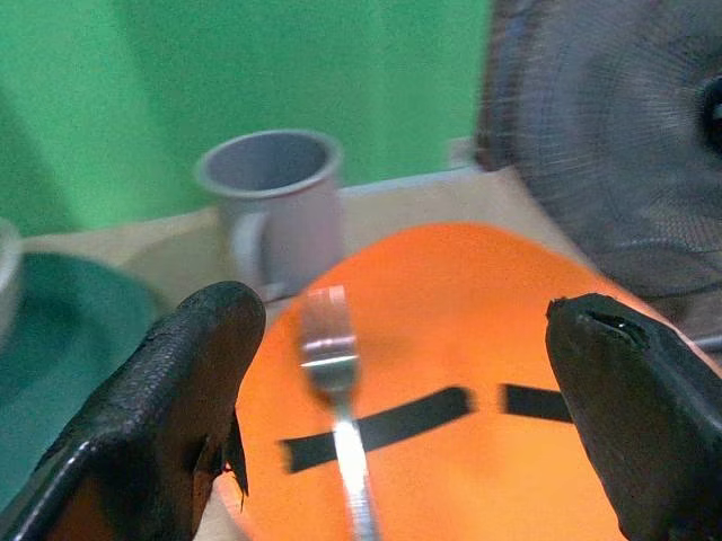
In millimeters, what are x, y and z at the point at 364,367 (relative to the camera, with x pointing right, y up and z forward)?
(0, -52, 244)

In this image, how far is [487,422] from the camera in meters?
0.219

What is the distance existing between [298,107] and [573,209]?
320 millimetres

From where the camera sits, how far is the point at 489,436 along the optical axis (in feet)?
0.701

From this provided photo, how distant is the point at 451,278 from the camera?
11.42 inches

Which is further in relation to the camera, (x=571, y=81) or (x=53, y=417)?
(x=571, y=81)

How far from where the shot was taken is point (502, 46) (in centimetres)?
43.8

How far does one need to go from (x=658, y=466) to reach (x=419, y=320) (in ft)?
0.658

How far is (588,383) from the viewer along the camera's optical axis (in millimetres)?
84

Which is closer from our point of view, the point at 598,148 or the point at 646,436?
the point at 646,436

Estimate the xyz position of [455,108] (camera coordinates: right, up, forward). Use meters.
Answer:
(0.075, 0.134, 0.379)

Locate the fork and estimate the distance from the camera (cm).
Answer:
(334,396), 22.7 cm

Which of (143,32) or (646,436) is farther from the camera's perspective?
(143,32)

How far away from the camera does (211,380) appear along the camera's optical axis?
0.073 meters

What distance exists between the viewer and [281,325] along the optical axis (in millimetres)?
259

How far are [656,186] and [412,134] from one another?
0.938ft

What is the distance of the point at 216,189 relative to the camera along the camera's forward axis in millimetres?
250

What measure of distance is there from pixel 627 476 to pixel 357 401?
0.540 feet
